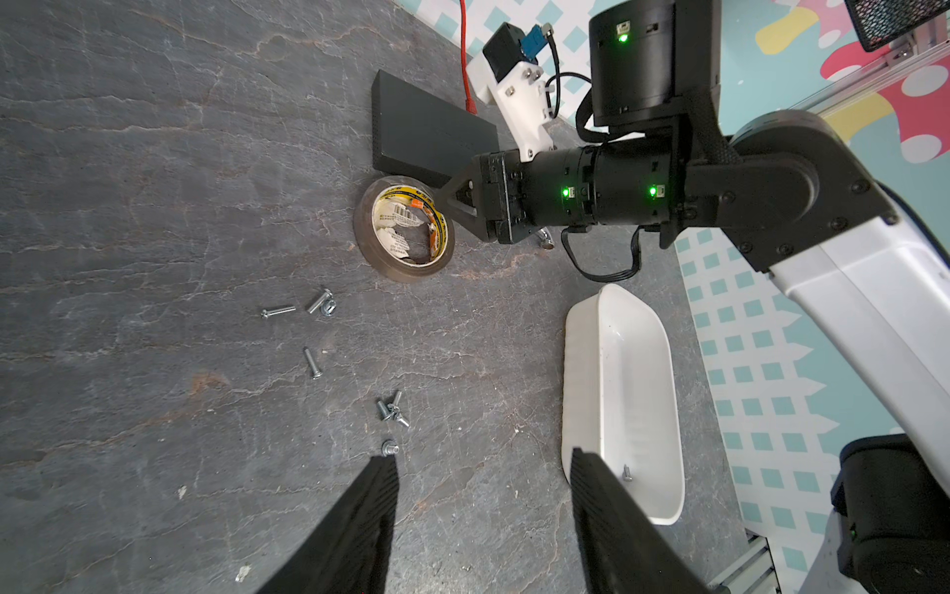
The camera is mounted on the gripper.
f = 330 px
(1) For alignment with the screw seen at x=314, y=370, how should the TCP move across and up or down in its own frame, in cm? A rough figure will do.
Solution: left 13 / down 8
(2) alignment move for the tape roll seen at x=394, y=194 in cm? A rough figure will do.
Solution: left 8 / up 2
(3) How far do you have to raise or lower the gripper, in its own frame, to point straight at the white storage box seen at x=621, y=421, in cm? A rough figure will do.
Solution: down 27
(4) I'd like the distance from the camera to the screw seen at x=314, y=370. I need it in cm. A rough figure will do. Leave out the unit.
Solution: 25
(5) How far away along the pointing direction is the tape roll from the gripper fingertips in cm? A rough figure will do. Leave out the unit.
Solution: 27
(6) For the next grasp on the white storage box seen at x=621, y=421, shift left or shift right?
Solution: right
